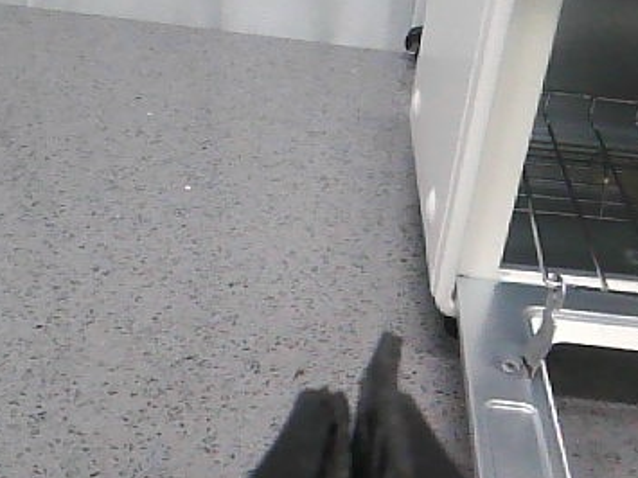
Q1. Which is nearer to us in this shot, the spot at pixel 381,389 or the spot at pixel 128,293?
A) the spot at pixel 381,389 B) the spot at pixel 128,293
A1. A

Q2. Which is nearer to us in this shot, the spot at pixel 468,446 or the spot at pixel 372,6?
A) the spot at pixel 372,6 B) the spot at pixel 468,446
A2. B

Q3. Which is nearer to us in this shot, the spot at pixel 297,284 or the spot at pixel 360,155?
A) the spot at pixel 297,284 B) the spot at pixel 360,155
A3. A

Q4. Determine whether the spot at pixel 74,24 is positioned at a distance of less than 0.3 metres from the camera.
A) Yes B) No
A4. B

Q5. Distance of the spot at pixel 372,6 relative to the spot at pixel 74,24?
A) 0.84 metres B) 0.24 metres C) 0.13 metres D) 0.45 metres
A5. B

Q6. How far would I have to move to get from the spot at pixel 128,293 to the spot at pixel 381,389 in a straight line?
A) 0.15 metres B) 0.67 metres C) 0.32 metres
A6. C

